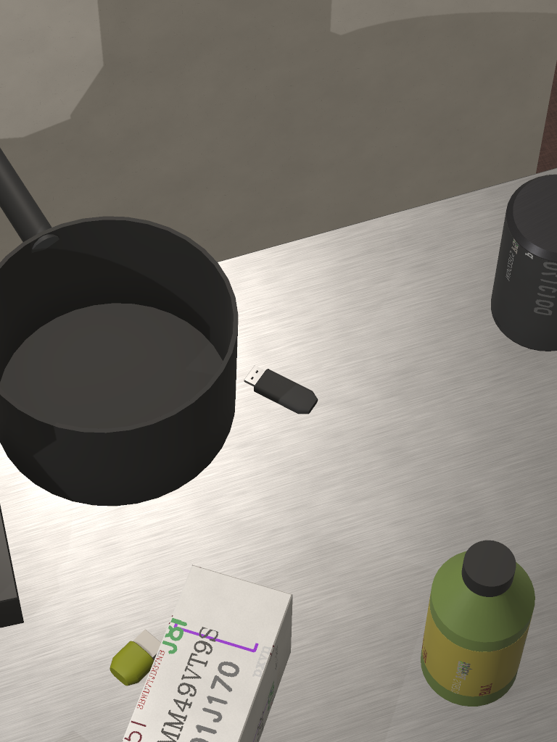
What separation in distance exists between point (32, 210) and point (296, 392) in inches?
8.48

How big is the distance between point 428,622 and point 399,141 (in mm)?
851

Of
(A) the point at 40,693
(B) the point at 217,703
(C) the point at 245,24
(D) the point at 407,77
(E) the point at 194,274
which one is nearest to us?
(B) the point at 217,703

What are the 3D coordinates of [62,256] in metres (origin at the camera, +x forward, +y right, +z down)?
(1.317, -0.145, -0.077)

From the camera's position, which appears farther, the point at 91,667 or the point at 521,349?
the point at 521,349

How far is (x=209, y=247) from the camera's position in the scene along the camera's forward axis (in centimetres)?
196.4

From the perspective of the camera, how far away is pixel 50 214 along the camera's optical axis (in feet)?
6.03

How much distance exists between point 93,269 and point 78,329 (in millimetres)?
47

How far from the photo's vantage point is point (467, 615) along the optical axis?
1.13m

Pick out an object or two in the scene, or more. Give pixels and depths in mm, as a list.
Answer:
- pot [112, 353]: 1348 mm

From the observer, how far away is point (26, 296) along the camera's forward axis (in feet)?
4.34

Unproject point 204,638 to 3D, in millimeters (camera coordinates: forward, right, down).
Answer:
(1144, -43, 157)

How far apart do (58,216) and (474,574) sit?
838 mm

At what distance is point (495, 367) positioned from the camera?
1.35 meters

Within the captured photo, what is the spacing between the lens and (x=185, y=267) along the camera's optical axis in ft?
4.31

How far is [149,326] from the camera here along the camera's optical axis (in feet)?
4.47

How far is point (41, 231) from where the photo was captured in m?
1.29

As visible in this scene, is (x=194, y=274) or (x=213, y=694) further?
(x=194, y=274)
